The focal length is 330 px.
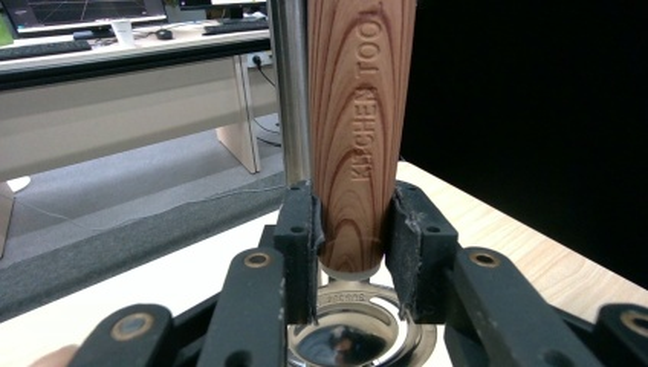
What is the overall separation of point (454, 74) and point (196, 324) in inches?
35.72

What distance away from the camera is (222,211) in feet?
5.228

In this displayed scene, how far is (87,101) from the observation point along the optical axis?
126.9cm

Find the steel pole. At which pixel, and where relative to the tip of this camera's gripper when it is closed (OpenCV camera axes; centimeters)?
(288, 92), offset (-2.7, -5.0, 4.6)

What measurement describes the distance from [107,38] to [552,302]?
171.2 cm

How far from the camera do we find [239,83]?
1.555 metres

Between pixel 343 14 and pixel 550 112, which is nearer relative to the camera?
pixel 343 14

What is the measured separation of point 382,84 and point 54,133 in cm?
158.4

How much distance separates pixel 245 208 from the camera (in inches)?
63.43

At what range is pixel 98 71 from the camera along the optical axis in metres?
0.895

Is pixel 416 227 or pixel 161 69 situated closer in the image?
pixel 416 227

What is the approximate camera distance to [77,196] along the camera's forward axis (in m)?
1.687

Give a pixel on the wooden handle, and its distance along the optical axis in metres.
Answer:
[359,130], 0.085 metres

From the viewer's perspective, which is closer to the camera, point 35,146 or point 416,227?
point 416,227

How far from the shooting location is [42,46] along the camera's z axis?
128.0 centimetres

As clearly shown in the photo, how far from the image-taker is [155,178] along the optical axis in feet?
6.035

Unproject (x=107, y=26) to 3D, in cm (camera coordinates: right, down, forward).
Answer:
(-92.7, -67.4, 141.6)

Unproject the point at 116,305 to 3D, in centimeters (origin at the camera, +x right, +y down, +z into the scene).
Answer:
(-25.9, 15.4, 41.3)

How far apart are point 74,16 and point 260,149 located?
108.8 centimetres
